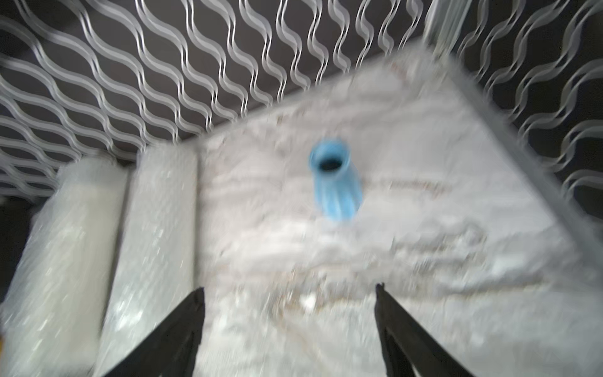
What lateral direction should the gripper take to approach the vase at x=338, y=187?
right
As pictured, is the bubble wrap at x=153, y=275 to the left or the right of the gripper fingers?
left
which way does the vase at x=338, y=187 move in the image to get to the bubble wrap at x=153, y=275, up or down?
down
